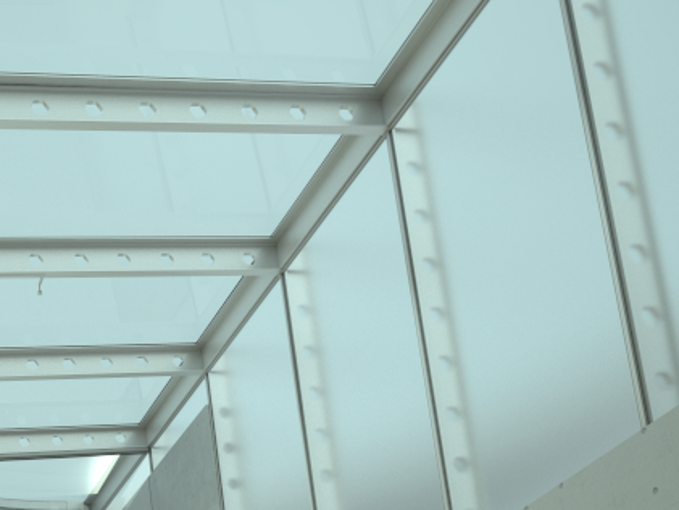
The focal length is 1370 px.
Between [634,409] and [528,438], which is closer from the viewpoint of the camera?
[634,409]

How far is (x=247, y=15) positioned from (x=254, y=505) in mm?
3826

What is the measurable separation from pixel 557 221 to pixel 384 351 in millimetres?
1813

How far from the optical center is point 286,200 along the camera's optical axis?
9511mm

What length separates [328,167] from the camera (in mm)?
9212

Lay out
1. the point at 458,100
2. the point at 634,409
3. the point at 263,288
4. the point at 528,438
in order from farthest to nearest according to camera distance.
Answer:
the point at 263,288
the point at 458,100
the point at 528,438
the point at 634,409

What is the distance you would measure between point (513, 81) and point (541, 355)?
1.37m

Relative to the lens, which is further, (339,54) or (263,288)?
(263,288)

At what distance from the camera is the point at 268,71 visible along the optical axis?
8168mm

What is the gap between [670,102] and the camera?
618cm

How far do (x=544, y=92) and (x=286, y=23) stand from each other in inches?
59.6

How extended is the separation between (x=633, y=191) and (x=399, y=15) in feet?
7.03

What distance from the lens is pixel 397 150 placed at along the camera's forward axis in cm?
843

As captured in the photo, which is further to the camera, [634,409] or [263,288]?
[263,288]

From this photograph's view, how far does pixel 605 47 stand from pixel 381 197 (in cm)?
218

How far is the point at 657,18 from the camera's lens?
6336 mm

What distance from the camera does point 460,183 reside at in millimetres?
7714

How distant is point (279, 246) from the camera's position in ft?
32.5

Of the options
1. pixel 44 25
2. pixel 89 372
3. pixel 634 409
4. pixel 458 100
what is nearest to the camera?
pixel 634 409

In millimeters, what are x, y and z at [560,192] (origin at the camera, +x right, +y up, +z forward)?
(1001, 245, 6837)

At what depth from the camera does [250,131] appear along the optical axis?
27.0 ft

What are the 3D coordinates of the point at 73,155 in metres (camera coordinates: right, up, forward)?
(-1.56, 0.57, 8.44)

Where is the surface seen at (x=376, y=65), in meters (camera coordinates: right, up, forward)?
(0.18, 0.99, 8.36)
